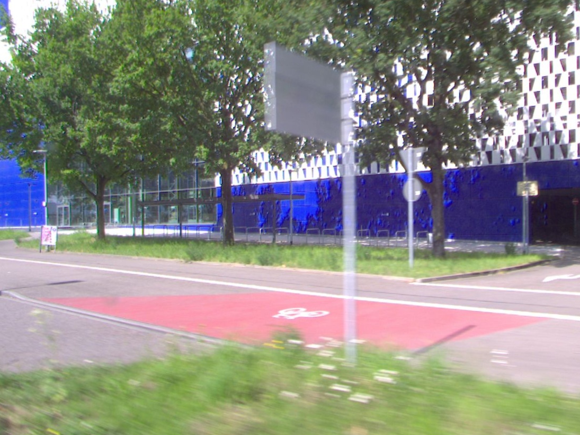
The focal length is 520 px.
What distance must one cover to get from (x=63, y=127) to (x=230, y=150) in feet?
36.5

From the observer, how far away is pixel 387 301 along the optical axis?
9.48 m

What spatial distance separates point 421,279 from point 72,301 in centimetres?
745

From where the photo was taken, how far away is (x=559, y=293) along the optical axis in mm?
9373

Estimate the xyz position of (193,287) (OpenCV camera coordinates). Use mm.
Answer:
(-2159, 1554, 12409)

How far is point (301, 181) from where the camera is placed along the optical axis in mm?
39356

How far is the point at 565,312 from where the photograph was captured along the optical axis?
298 inches

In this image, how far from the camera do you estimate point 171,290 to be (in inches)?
478

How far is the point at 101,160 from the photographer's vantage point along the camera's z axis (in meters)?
32.1

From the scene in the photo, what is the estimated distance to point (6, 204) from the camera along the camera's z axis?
72398mm

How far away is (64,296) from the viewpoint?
1193 centimetres

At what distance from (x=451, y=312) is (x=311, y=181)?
30.8 m

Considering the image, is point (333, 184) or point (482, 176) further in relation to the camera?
point (333, 184)

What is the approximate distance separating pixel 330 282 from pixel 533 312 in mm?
5449

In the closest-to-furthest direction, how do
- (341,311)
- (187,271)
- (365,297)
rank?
(341,311) → (365,297) → (187,271)

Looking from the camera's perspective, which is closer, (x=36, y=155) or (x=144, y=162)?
(x=36, y=155)

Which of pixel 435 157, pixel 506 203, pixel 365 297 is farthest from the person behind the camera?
pixel 506 203

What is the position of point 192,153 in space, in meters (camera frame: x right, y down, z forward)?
(-4.09, -2.61, 23.27)

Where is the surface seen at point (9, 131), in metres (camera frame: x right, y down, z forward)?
(-14.34, -4.28, 29.74)

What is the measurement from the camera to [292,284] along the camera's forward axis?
40.2 ft

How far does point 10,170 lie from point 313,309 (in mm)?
71978

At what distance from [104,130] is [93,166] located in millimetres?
9096

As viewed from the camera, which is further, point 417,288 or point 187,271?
point 187,271
